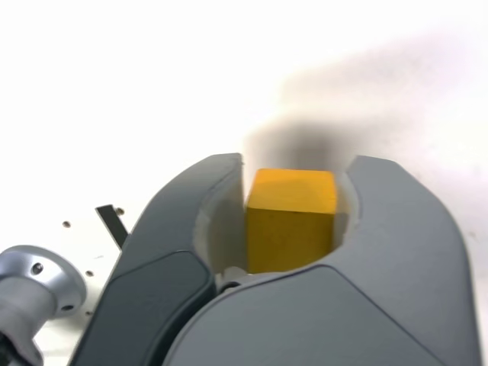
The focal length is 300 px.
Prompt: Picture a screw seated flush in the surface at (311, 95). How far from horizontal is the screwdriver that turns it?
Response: about 90°

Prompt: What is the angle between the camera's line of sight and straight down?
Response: about 27°

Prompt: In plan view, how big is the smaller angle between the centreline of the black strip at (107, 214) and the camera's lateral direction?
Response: about 72°

